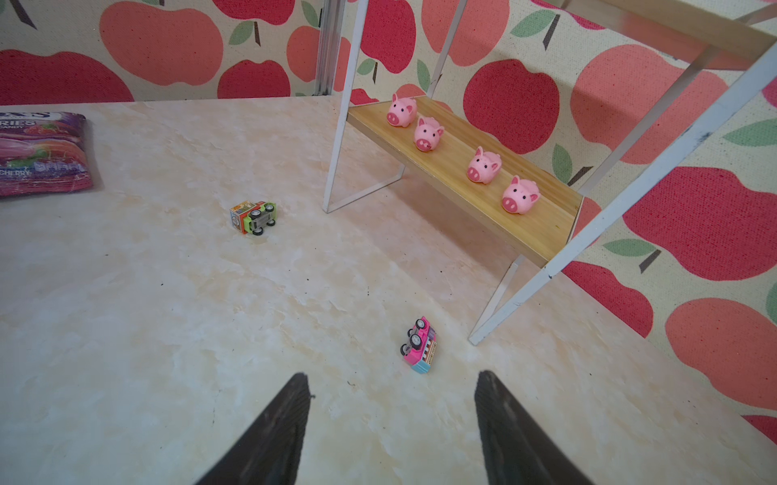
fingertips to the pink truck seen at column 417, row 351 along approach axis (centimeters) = 15.4
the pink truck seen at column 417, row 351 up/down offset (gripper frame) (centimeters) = down by 15.6
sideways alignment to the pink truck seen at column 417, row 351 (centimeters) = right by 2.8
